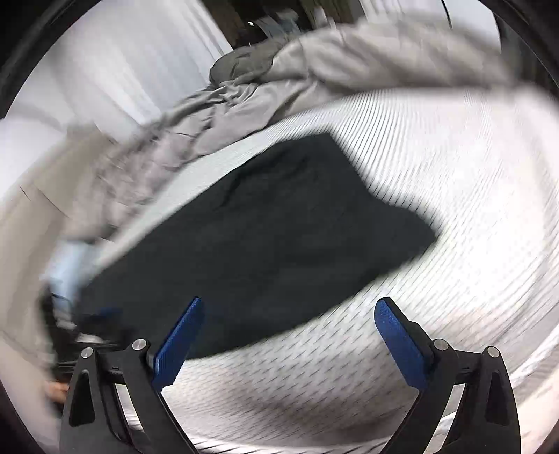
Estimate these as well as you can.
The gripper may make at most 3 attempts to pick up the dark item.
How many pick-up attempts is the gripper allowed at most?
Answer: 3 attempts
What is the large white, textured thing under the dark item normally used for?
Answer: It is normally used for lying down and sleeping on.
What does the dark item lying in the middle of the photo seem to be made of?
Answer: Soft fabric
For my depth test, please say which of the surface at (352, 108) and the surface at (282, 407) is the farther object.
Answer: It would be the surface at (352, 108).
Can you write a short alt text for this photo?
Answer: A gripper with two blue-padded fingers faces a dark piece of cloth laid out on a white bed.
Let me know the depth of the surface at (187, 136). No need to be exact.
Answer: About 0.59 metres.
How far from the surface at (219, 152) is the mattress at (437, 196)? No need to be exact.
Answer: Roughly 0.54 metres.
